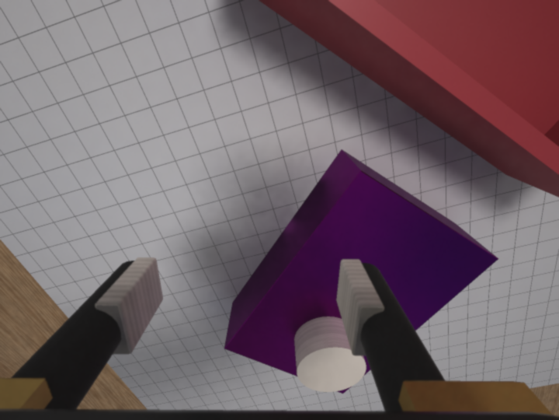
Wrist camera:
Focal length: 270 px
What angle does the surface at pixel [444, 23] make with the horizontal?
Approx. 0 deg.
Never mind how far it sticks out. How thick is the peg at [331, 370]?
Approx. 0.048 m.
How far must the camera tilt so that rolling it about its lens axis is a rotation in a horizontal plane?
Approx. 26 deg.
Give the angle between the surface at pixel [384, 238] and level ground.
Approx. 0 deg.
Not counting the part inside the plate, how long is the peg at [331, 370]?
Approx. 0.026 m.
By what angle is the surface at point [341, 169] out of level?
Approx. 90 deg.
